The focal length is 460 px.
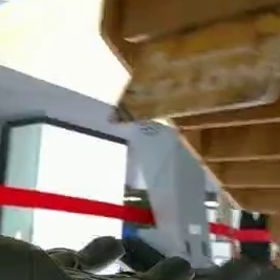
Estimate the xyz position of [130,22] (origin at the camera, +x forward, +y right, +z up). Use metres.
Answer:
(0.167, -0.003, 0.042)

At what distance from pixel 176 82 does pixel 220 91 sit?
0.058ft

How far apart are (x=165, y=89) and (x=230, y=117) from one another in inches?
2.13

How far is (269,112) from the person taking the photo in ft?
0.58

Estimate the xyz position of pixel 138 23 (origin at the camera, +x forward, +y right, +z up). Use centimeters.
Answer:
(16.4, 0.0, 4.1)

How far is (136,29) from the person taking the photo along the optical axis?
0.16 m

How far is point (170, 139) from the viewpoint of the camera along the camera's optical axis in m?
1.50

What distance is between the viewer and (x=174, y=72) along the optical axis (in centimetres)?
14.4

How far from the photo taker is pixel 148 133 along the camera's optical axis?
5.146ft

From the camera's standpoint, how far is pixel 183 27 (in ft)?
0.49

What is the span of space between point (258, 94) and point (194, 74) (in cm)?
2.5

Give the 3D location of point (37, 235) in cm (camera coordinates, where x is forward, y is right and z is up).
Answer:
(334.4, -74.0, -69.6)

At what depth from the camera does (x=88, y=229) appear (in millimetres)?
3749

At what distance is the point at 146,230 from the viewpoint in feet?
4.88

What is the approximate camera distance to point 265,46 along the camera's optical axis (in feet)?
0.41
